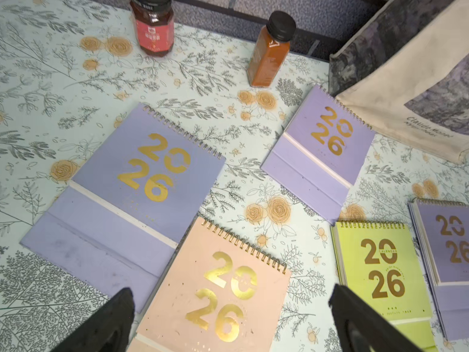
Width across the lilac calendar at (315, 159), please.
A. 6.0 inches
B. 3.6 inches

A

